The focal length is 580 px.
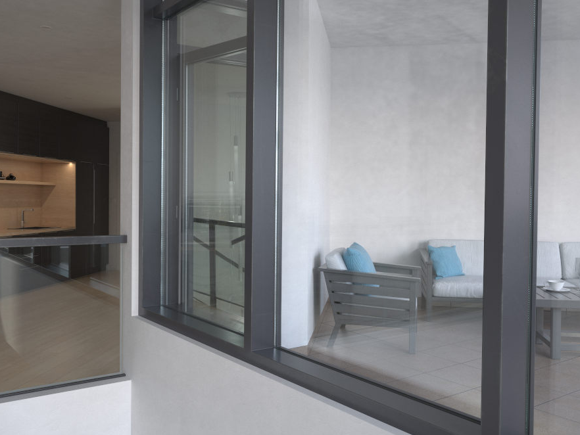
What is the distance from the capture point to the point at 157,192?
11.9 feet

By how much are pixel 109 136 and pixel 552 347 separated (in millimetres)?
9886

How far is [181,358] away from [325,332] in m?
1.02

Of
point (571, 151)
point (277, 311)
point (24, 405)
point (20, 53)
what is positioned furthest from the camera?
point (20, 53)

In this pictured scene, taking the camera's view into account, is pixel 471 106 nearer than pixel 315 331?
Yes

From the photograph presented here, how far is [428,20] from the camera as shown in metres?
1.95

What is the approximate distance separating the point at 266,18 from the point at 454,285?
146 cm

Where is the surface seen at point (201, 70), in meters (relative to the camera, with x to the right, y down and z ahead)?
(-0.49, -0.81, 3.20)

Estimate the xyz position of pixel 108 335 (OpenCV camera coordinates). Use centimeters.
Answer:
(-113, 74, 363)

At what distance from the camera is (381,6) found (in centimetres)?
211

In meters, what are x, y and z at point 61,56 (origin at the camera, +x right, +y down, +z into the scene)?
(-2.23, -1.57, 5.60)

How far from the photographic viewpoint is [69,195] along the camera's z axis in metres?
9.31

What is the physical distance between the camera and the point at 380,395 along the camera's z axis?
2045 millimetres

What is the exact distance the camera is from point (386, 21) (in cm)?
210

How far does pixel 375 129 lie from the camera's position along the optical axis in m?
2.15

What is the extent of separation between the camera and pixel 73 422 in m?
3.41

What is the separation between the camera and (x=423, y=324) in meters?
1.98

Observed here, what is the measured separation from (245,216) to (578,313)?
145cm

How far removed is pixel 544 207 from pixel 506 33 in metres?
0.48

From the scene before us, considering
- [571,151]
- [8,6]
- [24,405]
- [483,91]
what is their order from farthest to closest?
[8,6], [24,405], [483,91], [571,151]

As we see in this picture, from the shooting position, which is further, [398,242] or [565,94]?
[398,242]

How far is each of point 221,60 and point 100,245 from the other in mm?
1395

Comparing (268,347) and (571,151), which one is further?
(268,347)
